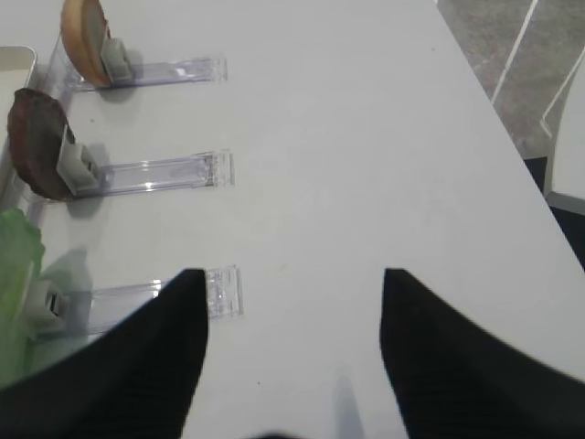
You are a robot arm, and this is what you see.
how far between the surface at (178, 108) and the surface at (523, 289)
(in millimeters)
361 millimeters
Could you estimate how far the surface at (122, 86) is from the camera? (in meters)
0.489 meters
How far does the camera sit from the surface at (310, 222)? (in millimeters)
382 millimeters
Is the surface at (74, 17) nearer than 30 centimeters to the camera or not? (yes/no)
no
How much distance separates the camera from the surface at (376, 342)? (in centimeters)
32.2 centimeters
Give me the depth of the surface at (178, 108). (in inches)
18.4 inches
